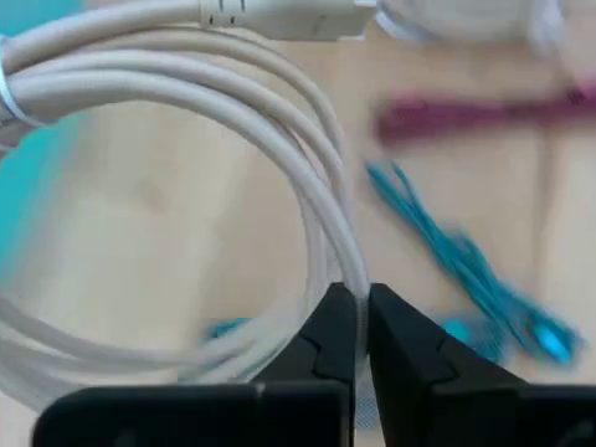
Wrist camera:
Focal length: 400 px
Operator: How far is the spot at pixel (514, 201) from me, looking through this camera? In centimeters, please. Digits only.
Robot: 24.3
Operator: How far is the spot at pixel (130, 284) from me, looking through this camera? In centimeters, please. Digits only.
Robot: 25.8
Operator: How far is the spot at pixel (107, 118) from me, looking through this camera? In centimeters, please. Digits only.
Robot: 29.7
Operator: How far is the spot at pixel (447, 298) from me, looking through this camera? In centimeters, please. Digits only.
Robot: 23.1
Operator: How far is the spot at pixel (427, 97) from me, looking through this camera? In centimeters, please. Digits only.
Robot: 27.0
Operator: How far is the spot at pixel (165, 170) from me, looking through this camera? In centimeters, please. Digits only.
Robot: 27.9
